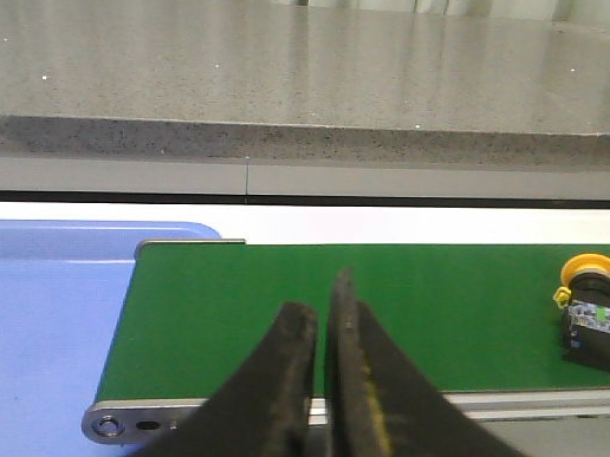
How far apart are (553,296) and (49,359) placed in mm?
355

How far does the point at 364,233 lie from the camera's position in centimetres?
59.3

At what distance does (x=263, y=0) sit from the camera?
3.638 ft

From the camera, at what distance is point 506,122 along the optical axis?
0.637 meters

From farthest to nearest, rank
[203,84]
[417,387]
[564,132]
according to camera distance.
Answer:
[203,84]
[564,132]
[417,387]

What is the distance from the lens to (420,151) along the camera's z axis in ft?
1.991

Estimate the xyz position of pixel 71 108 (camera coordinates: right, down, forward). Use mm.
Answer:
(-228, -118, 576)

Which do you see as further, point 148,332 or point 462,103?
point 462,103

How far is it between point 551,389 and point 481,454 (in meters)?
0.300

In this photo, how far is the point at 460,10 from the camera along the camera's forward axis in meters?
1.126

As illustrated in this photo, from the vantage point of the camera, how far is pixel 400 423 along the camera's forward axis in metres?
0.072

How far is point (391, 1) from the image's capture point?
3.604ft

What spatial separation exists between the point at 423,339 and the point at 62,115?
40.5 centimetres

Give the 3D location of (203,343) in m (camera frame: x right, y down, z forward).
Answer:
(-0.060, 0.068, 0.351)

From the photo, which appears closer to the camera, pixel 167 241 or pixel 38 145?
pixel 167 241

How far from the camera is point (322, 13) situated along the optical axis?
3.489 ft

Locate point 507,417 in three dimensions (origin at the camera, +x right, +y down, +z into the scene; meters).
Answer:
(0.118, 0.110, 0.341)

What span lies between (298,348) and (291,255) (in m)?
0.337

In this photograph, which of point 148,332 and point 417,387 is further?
point 148,332

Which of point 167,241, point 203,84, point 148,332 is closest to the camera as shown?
point 148,332

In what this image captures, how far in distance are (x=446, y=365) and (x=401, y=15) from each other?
35.69 inches

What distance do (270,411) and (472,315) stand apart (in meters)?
0.330

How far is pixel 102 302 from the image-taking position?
472 millimetres
